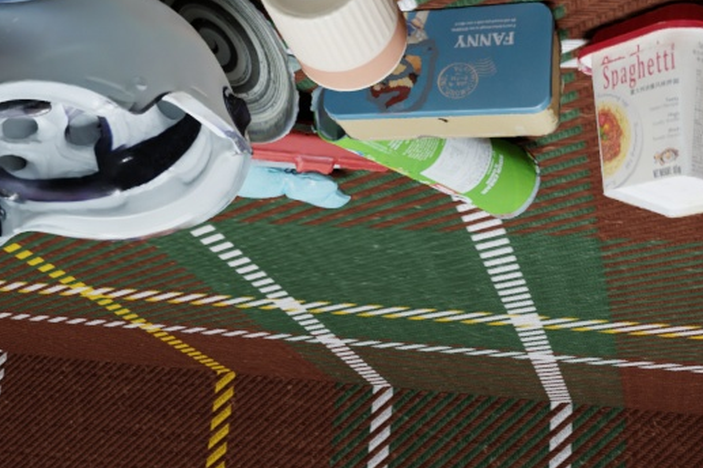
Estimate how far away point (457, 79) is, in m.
0.898
